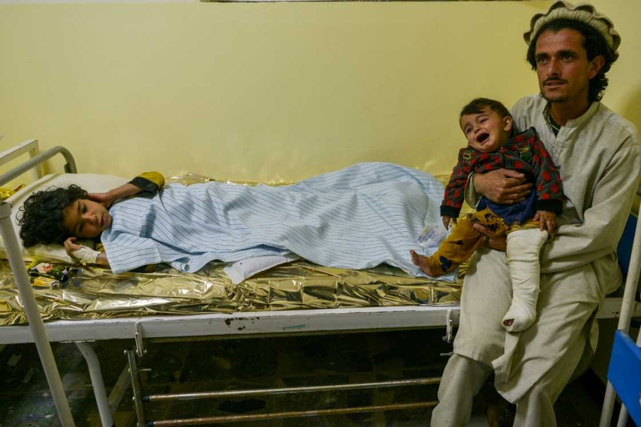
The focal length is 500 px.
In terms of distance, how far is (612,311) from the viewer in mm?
1723

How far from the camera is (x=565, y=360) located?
1.54 m

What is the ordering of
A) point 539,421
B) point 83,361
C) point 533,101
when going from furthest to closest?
point 83,361, point 533,101, point 539,421

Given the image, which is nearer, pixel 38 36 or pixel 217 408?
pixel 217 408

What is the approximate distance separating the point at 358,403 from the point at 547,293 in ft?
2.95

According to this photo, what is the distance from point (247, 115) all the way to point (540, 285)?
5.49ft

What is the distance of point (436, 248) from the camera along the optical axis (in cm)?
191

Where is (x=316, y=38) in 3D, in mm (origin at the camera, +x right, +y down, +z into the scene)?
(-22, -900, 2547)

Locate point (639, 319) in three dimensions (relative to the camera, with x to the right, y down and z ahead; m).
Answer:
(1.19, 0.40, 1.85)

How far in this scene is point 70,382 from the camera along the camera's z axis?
215 centimetres

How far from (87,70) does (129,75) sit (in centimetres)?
20

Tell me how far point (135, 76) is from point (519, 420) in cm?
228

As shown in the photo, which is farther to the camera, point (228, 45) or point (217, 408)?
point (228, 45)

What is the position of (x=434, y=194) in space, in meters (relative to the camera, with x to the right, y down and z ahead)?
(0.54, -0.09, 2.37)

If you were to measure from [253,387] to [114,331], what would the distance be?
703mm

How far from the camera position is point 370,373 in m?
2.20

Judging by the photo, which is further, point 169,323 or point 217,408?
point 217,408

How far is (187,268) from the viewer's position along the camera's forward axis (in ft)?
6.05

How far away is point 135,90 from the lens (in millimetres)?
2551

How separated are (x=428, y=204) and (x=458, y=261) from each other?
1.83 ft

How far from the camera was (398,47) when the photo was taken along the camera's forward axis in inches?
102

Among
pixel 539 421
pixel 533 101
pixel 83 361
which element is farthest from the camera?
pixel 83 361

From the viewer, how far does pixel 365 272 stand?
1.81 m
